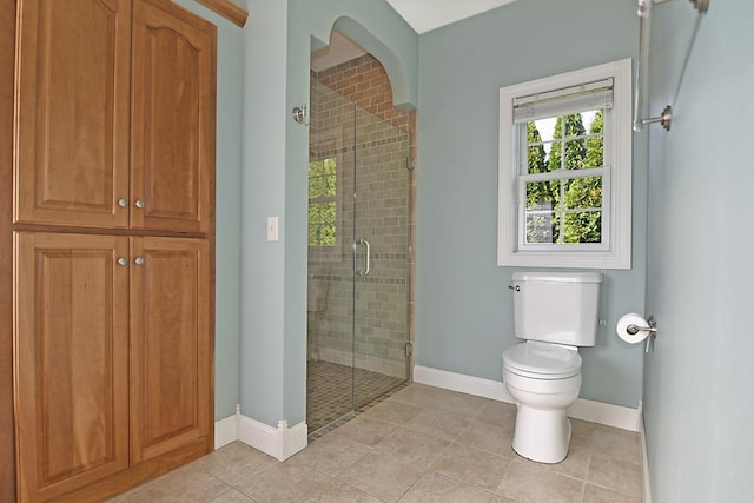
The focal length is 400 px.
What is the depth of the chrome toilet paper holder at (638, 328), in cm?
131.4
